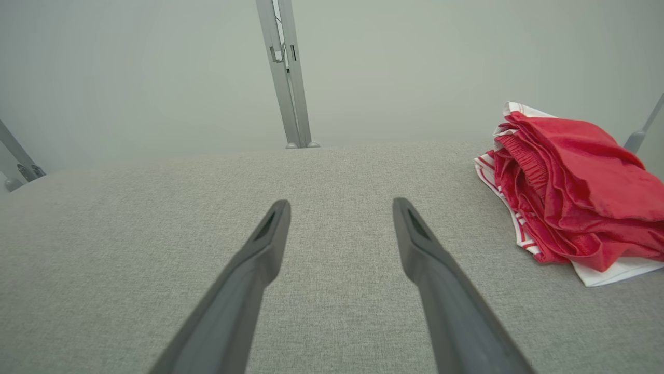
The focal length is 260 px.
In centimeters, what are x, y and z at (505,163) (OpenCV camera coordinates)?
(20.6, -2.7, 29.8)

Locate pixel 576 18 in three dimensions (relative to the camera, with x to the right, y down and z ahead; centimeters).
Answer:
(55.7, -37.9, 54.3)

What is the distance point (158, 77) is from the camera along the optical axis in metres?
0.702

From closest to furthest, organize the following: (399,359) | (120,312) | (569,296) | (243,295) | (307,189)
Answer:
1. (243,295)
2. (399,359)
3. (569,296)
4. (120,312)
5. (307,189)

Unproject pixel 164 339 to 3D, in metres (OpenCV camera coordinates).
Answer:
(-0.136, 0.126, 0.206)

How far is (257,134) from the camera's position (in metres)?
0.781

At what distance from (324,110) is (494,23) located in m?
0.447

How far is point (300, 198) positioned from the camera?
33.0cm

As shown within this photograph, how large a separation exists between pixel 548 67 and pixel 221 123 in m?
0.883

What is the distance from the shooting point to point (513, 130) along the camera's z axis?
27.4cm

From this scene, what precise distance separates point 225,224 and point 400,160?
0.266 meters

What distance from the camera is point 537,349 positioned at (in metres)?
0.179

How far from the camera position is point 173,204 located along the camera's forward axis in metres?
0.346

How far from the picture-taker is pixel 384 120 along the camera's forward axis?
0.723 m

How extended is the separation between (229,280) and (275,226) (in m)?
0.026

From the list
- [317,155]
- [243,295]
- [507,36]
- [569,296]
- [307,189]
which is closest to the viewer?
[243,295]

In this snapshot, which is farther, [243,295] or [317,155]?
[317,155]

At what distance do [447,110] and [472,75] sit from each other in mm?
100

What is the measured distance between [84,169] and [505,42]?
0.958 meters

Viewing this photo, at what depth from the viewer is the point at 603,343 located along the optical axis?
0.176m

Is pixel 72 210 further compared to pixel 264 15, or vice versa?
pixel 264 15

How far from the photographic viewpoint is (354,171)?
37.8 centimetres

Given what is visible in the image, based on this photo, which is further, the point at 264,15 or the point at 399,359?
the point at 264,15
